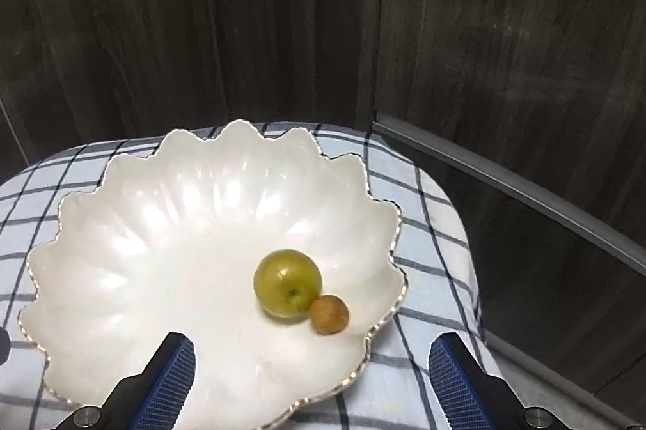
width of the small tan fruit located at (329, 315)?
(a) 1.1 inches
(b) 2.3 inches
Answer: a
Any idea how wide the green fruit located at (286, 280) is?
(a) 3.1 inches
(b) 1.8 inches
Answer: b
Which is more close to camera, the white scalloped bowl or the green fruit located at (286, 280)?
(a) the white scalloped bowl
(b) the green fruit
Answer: b
